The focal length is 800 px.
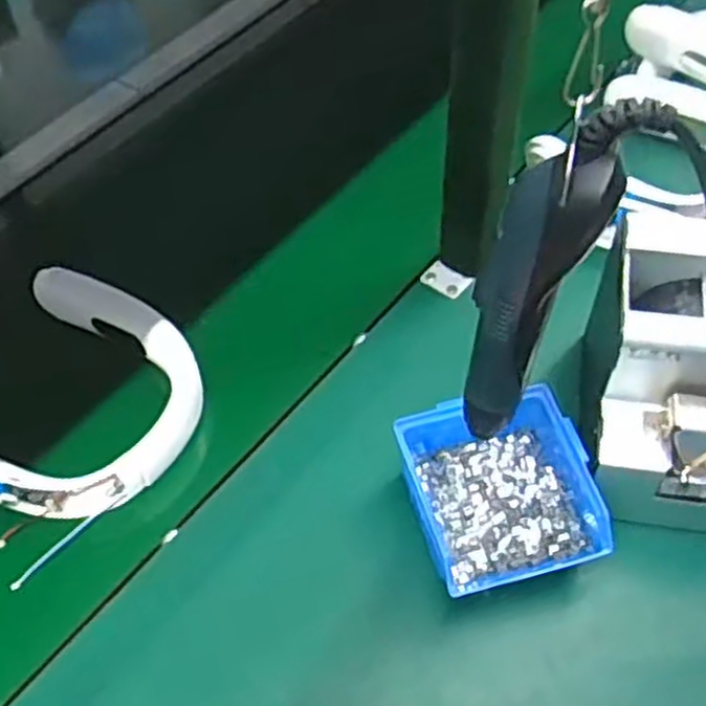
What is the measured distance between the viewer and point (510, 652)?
54.0cm

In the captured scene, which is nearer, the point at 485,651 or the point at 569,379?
the point at 485,651

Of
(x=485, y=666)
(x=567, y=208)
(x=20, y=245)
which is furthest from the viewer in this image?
(x=20, y=245)

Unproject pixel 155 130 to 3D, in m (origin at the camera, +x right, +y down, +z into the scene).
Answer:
(-0.356, -0.394, 1.544)

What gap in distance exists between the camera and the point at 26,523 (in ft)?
2.051

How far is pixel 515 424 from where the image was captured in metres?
0.628

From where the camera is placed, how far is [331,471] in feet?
2.093

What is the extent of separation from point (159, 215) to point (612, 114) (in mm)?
1396

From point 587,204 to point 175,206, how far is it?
137.7cm

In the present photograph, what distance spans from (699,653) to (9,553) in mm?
523

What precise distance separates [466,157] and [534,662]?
15.35 inches

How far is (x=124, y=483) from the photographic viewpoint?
615 mm

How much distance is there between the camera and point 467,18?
597 millimetres

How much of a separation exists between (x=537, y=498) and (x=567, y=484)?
0.025 m

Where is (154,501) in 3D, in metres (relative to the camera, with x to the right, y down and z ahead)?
(-0.165, 0.125, 0.662)

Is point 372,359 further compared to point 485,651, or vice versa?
point 372,359

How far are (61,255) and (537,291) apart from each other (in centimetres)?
133.8

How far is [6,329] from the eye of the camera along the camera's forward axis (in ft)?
4.983

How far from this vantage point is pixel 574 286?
27.41 inches

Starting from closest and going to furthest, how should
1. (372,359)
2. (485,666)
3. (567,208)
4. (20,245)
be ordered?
(567,208) < (485,666) < (372,359) < (20,245)

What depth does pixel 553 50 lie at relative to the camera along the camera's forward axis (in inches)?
37.28

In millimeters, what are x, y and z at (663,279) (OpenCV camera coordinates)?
(236, -54, 610)

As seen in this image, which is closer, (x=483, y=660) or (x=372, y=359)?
(x=483, y=660)
